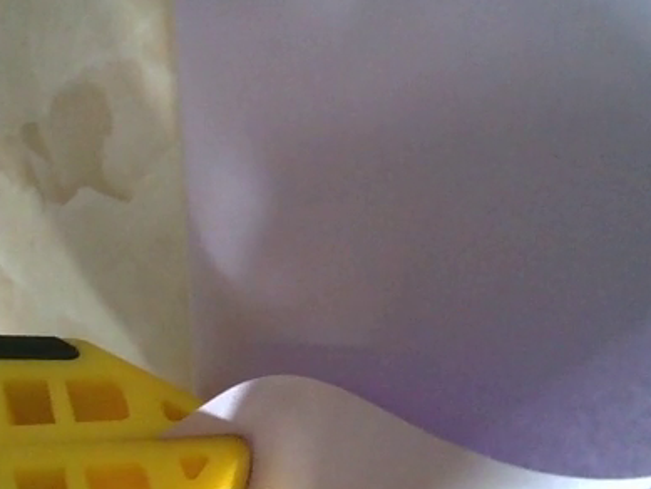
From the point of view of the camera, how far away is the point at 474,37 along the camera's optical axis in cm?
8.8

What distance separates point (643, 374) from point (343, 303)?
0.043 m

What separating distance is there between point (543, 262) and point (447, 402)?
0.084ft

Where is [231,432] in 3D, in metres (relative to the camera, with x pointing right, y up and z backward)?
(-0.017, -0.034, -0.118)

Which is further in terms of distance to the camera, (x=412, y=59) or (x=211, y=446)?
(x=211, y=446)

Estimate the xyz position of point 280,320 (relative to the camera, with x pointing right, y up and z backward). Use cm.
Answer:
(-0.8, -1.4, -11.6)

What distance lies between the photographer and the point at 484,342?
0.094 meters

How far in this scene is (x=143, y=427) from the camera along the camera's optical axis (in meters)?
0.112

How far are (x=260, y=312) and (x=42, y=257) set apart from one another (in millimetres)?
77

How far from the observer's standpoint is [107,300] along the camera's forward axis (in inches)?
5.87

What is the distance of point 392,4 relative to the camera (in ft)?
0.310

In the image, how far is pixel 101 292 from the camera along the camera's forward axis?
15.1 centimetres

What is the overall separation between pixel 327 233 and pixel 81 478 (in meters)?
0.055

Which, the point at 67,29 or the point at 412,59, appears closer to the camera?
the point at 412,59

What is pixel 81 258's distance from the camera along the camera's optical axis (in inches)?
6.03

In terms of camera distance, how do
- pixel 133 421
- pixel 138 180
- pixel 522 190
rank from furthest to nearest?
pixel 138 180 > pixel 133 421 > pixel 522 190

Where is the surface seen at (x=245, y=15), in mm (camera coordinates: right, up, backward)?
(-14, 38, -110)

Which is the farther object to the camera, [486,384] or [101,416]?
[101,416]

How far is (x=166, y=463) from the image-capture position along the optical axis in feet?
0.353

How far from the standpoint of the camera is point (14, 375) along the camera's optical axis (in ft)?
0.357

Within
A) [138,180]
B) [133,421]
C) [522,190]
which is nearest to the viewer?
[522,190]

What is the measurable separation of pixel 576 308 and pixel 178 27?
3.27 inches

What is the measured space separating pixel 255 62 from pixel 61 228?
76 millimetres
